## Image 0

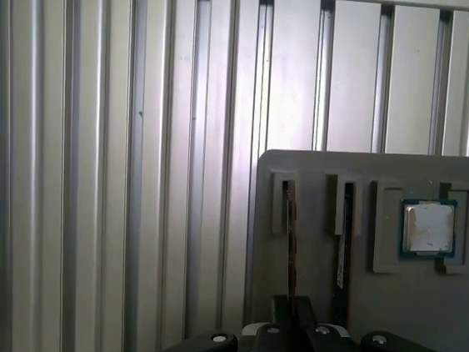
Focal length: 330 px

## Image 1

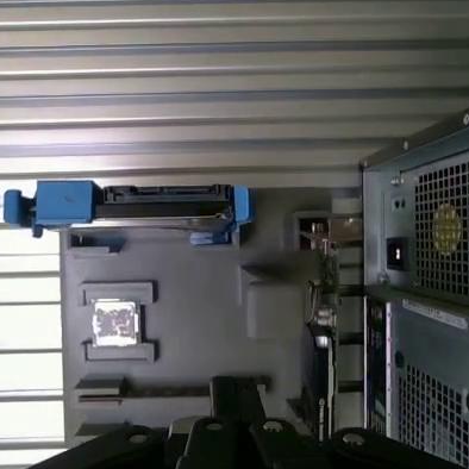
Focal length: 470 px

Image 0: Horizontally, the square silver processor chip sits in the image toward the right.
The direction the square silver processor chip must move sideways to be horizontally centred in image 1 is right.
